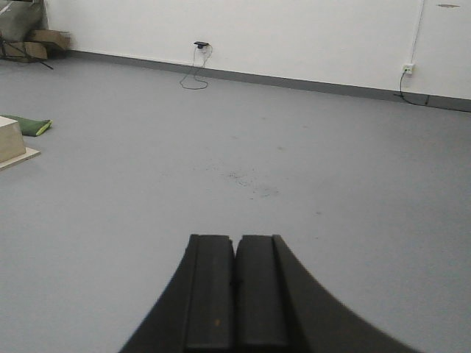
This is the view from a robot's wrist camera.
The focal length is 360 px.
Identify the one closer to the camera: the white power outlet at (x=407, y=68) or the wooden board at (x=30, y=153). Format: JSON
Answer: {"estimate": "wooden board"}
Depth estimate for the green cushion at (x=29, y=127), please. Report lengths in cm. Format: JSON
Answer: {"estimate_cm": 256.2}
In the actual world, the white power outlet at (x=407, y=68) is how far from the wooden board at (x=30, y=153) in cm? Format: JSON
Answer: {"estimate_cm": 290.7}
